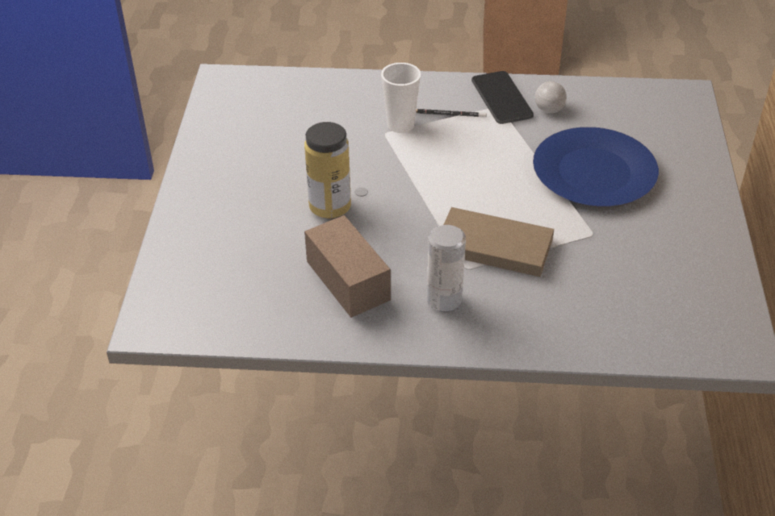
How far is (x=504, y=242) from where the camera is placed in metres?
1.717

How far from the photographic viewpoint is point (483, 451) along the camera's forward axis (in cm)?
240.0

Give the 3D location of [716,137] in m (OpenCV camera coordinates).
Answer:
(0.578, -0.212, 1.943)

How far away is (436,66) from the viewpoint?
11.310 feet

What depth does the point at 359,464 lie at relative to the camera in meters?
2.376

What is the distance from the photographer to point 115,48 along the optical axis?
276.1 centimetres

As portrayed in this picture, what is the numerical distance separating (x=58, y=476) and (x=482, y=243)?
1172 mm

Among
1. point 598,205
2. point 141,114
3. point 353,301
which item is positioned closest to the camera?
point 353,301

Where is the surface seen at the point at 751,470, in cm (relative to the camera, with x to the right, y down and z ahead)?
(68.9, 40.2, 209.2)

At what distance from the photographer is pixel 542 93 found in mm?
1962

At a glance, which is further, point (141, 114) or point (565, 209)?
point (141, 114)

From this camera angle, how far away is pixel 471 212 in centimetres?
176.8

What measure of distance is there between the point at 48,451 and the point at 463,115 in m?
1.183

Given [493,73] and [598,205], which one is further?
[493,73]

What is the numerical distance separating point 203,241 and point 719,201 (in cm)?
84.3

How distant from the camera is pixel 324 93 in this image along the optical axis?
204.4 centimetres

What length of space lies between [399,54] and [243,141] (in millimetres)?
1639
